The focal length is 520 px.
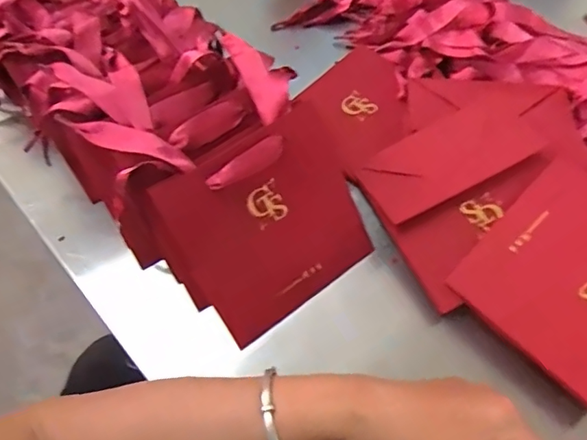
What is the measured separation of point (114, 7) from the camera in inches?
17.62

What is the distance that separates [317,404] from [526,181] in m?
0.246

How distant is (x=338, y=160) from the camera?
428 mm

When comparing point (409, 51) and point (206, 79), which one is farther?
point (409, 51)

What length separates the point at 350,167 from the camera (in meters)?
0.432

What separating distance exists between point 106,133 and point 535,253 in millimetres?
324

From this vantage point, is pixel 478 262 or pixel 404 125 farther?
pixel 404 125

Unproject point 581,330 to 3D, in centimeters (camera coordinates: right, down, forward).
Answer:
(20.5, 7.8, 38.2)

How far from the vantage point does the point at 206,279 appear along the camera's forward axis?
1.292 feet

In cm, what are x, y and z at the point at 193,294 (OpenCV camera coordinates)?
(-7.9, 5.9, 40.3)

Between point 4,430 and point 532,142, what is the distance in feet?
1.383

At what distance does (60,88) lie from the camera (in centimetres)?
36.5

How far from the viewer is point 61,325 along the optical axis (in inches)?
47.11

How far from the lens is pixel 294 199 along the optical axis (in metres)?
0.393

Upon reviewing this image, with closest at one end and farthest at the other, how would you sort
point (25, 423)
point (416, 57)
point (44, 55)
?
point (25, 423)
point (44, 55)
point (416, 57)

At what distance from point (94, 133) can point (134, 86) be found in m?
0.047

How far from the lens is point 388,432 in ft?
0.984

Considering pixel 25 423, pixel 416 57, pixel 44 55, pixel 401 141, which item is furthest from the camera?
pixel 416 57

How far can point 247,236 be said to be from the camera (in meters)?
0.377

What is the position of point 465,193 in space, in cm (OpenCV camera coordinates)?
(13.5, -2.1, 41.5)

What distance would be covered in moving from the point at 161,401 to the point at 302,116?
22.5 cm

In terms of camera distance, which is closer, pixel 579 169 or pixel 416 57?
pixel 579 169

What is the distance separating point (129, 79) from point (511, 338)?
0.341m
